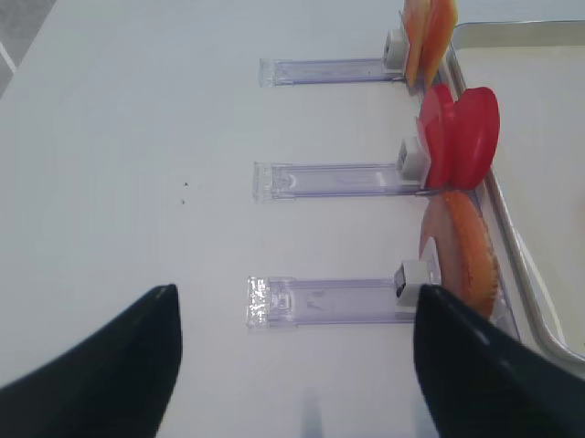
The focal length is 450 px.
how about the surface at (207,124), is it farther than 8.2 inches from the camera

yes

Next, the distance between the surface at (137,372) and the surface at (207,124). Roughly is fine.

It comes to 15 inches.

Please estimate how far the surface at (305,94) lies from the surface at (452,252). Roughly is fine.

Roughly 11 inches.

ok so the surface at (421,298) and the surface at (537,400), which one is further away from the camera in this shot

The surface at (421,298) sits farther back.

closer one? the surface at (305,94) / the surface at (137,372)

The nearer one is the surface at (137,372).

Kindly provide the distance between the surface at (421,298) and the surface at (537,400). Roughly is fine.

Roughly 2 inches in a straight line.

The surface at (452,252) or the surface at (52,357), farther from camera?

The surface at (52,357), by depth.

